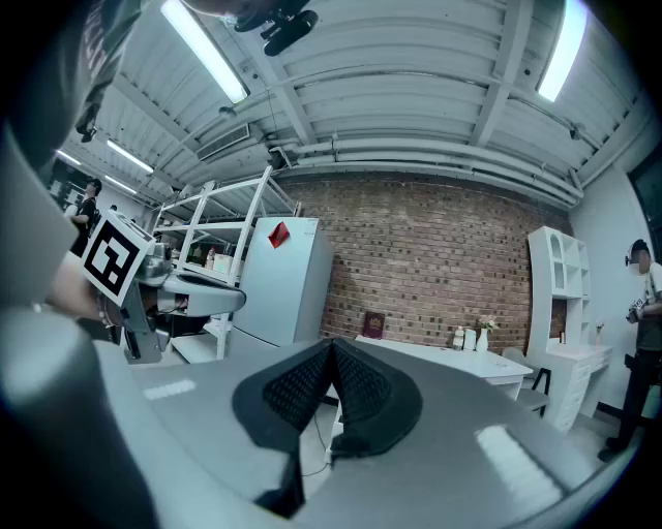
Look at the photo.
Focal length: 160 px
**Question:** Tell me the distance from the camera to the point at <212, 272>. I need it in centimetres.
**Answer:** 110 cm

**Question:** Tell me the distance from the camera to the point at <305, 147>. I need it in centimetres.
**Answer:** 151 cm

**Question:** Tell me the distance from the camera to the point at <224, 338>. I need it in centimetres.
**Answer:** 96 cm

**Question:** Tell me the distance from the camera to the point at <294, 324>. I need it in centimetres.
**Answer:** 87 cm

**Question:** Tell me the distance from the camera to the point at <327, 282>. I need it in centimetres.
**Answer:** 140 cm

